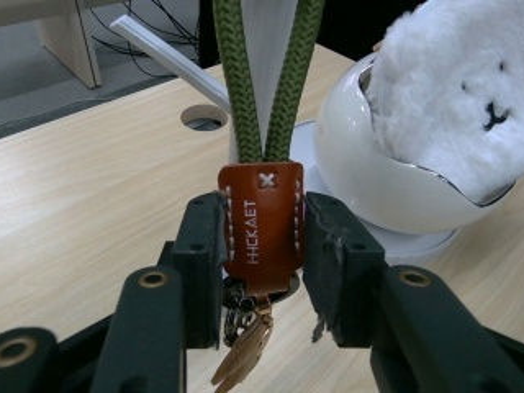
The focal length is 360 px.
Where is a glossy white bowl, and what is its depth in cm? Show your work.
Position in the image: (393, 192)
Edge pixels: (325, 98), (459, 226)
Apparent size = sqrt((459 - 325)**2 + (226 - 98)**2) = 185 px
Physical size ~ 11.7 cm
Depth = focal length * physical size / apparent size = 360 * 11.7 / 185 = 22.8 cm
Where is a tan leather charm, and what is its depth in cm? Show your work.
Position in the image: (261, 185)
Edge pixels: (260, 162), (260, 293)
Apparent size = 293 - 162 = 131 px
Physical size ~ 3.6 cm
Depth = focal length * physical size / apparent size = 360 * 3.6 / 131 = 9.9 cm
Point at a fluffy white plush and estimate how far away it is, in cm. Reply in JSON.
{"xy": [475, 90], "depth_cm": 20.6}
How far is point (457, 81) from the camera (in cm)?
20.0
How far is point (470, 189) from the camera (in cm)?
20.9
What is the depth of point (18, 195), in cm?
27.9
